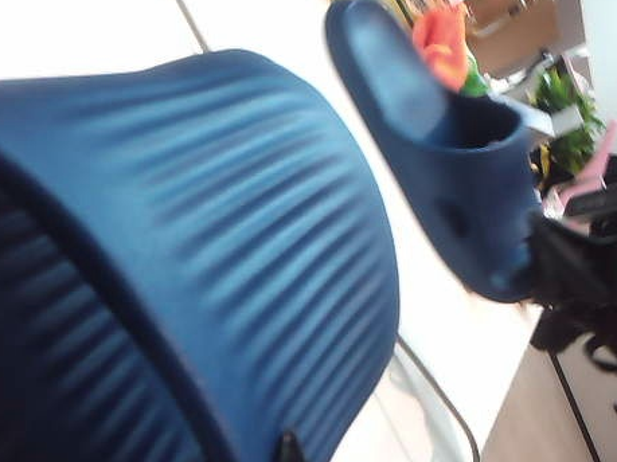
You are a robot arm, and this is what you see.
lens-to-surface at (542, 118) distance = 1.4m.
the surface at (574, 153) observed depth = 1.5m.
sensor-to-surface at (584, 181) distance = 1.3m.
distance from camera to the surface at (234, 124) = 0.1m.
